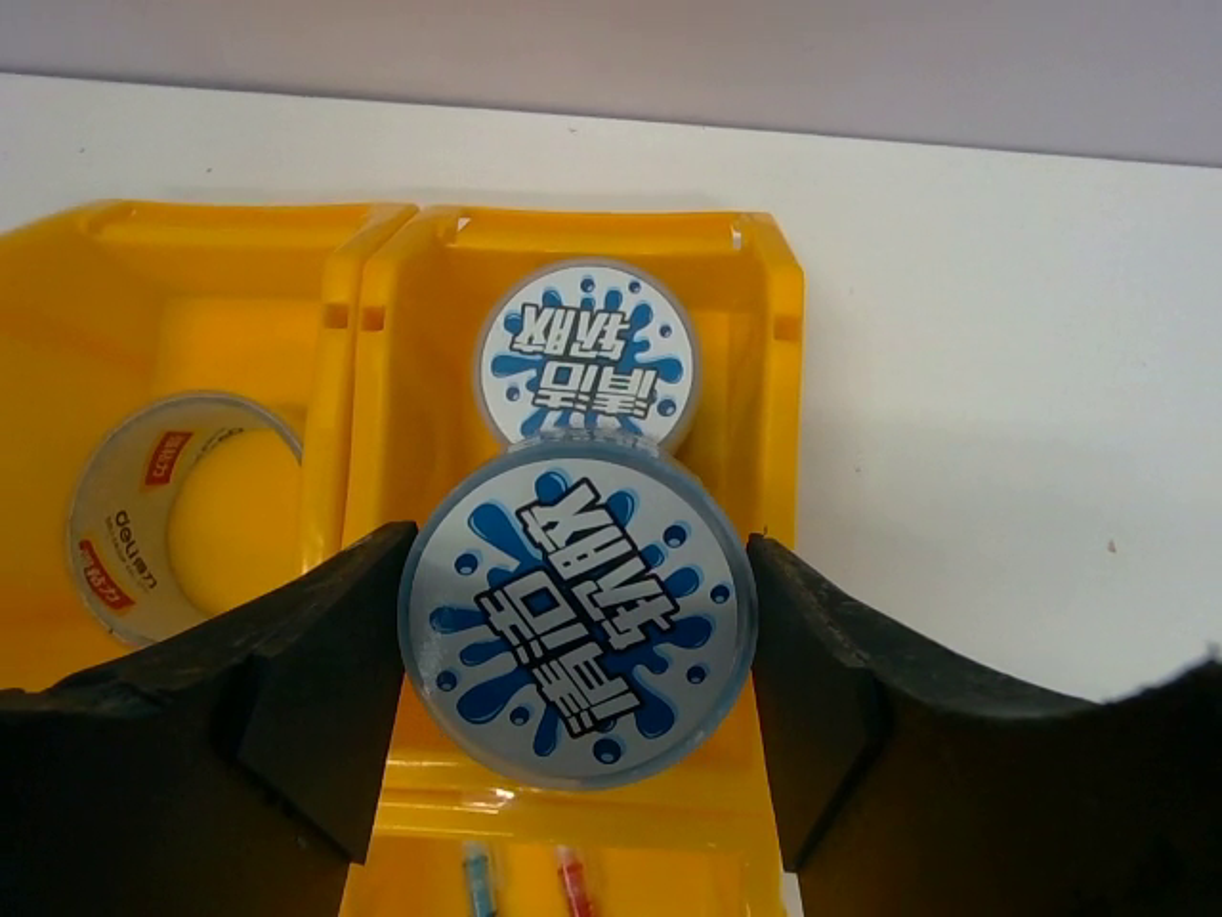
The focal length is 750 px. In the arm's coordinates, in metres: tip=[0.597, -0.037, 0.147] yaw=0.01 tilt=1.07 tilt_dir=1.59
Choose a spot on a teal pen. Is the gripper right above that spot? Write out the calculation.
Teal pen: at (478, 860)
Spot straight below the gripper: (580, 549)
Error right in the image: about -0.043 m
Error up in the image: about -0.097 m
Image right, in the arm's axes = (cos(yaw), sin(yaw)) = (cos(0.01), sin(0.01)) = (1.000, 0.010)
Image up, in the arm's axes = (-sin(yaw), cos(yaw)) = (-0.010, 1.000)
Move = error right * image right + error up * image up = -0.043 * (1.000, 0.010) + (-0.097) * (-0.010, 1.000) = (-0.042, -0.097) m
Target = tip + move = (0.597, -0.037) + (-0.042, -0.097) = (0.555, -0.134) m
Distance to move = sqrt((-0.042)^2 + (-0.097)^2) = 0.106 m
Lined up (within 0.02 m)? 0.106 >= 0.02, so no
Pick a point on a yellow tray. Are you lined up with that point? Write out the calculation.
Yellow tray: at (694, 830)
Spot straight below the gripper: (580, 549)
Error right in the image: about 0.025 m
Error up in the image: about -0.065 m
Image right, in the arm's axes = (cos(yaw), sin(yaw)) = (cos(0.01), sin(0.01)) = (1.000, 0.010)
Image up, in the arm's axes = (-sin(yaw), cos(yaw)) = (-0.010, 1.000)
Move = error right * image right + error up * image up = 0.025 * (1.000, 0.010) + (-0.065) * (-0.010, 1.000) = (0.026, -0.065) m
Target = tip + move = (0.597, -0.037) + (0.026, -0.065) = (0.623, -0.102) m
Distance to move = sqrt(0.026^2 + (-0.065)^2) = 0.070 m
Lined up (within 0.02 m)? 0.070 >= 0.02, so no
